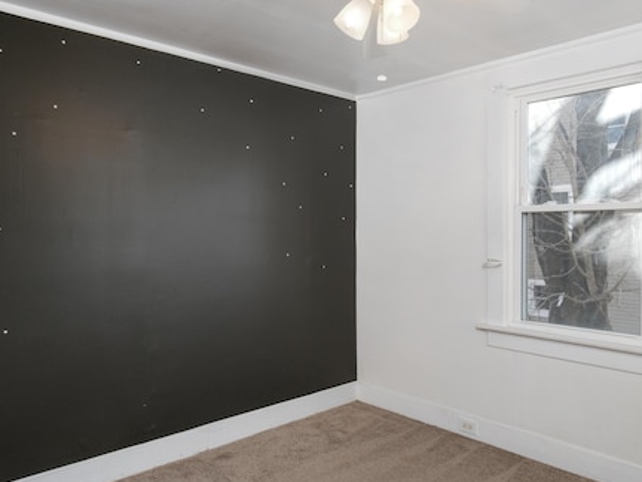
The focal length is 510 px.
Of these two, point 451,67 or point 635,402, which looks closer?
point 635,402

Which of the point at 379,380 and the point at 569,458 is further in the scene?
the point at 379,380

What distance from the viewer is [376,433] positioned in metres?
3.31

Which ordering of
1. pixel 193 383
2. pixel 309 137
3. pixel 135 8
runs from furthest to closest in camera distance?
pixel 309 137
pixel 193 383
pixel 135 8

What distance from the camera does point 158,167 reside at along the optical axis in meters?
2.86

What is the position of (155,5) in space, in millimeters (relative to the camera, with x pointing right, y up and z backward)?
(-770, 1097, -2331)

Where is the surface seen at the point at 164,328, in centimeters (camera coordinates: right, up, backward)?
(-89, -49, -290)

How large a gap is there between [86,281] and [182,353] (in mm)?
691

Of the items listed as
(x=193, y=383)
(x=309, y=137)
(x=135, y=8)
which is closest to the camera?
(x=135, y=8)

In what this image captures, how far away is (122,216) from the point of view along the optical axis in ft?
8.97

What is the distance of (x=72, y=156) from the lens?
101 inches

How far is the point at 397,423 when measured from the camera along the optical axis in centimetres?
347

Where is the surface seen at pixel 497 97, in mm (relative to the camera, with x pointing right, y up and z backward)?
(1088, 886, -3073)

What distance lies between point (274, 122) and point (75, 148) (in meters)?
1.29

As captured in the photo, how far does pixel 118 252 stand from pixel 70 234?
0.84 ft

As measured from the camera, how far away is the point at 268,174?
3.38 meters

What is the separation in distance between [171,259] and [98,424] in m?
0.93

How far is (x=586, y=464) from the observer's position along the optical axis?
2.72m

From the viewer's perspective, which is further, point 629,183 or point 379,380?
point 379,380

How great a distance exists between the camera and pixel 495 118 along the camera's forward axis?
10.1 ft

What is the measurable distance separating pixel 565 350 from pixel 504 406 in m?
0.54

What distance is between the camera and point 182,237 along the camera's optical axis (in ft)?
9.75

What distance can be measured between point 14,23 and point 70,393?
1.80 m
